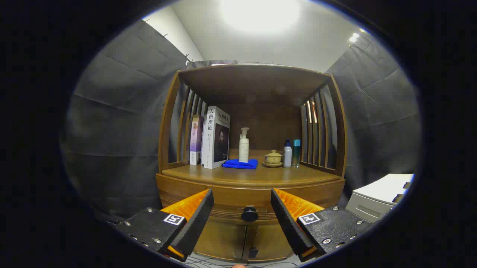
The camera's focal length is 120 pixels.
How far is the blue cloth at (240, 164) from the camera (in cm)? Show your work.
Real size ~ 14.1 cm
Edges: (222, 164), (257, 164)
Apparent size = 257 - 222 = 35 px
Depth = focal length * real size / apparent size = 120 * 14.1 / 35 = 48.3 cm
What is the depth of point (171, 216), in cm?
6.2
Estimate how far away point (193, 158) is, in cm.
46.9
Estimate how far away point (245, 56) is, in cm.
190.1
